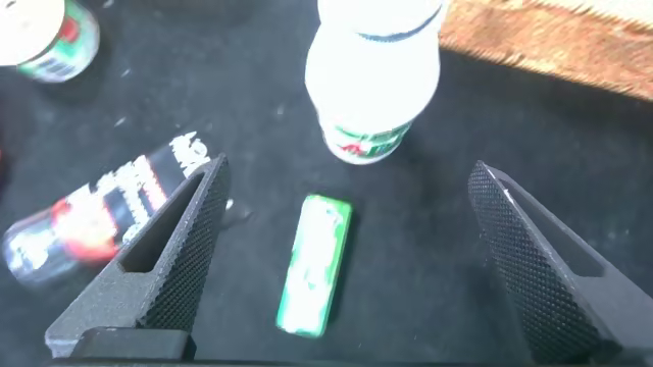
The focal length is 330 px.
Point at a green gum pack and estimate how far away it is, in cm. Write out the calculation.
Location: (314, 265)
Edge pixels: (298, 334), (330, 198)
Size in the image = √((330 − 298)² + (334 − 198)²) = 140 px
Physical size ≈ 8.6 cm
Distance from the camera = focal length × physical size / size in the image = 330 × 8.6 / 140 = 20.3 cm
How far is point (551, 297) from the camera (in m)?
0.080
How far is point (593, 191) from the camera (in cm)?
20.5
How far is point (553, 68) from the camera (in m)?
0.206
